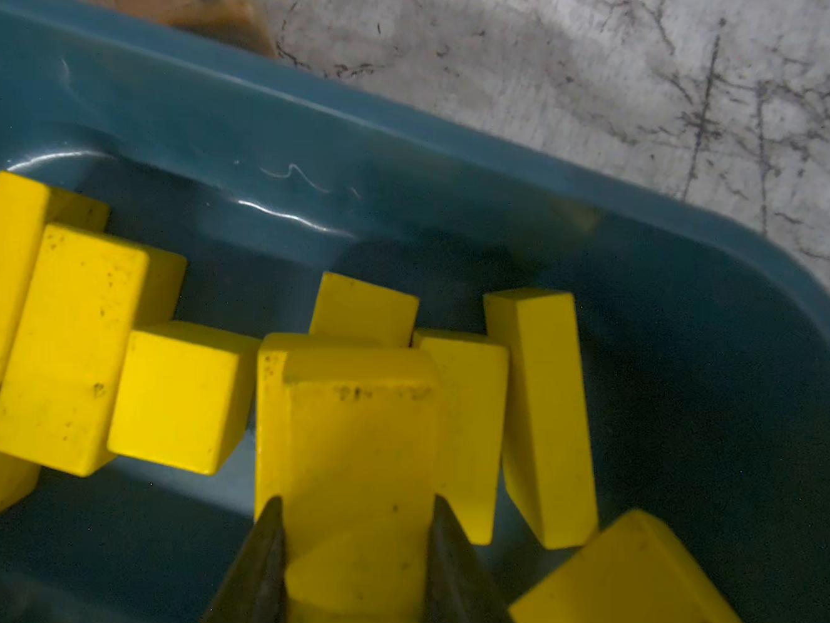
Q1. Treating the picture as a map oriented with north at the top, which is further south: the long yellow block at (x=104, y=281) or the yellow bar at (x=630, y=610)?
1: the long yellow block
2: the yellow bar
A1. 2

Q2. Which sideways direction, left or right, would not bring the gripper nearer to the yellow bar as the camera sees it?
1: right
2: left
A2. 2

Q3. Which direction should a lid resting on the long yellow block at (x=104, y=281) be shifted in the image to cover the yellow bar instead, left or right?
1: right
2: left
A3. 1

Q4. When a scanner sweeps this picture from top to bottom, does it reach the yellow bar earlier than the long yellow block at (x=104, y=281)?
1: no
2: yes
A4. 1

